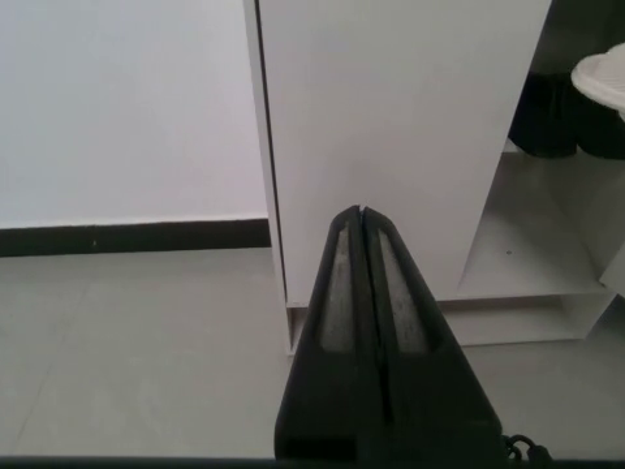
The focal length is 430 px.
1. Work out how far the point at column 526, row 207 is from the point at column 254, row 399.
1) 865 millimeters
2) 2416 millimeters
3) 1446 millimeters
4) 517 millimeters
4) 517 millimeters
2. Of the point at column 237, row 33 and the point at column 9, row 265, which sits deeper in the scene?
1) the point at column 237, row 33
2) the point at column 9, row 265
2) the point at column 9, row 265
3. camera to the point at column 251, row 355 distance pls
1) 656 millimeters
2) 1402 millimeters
1) 656 millimeters
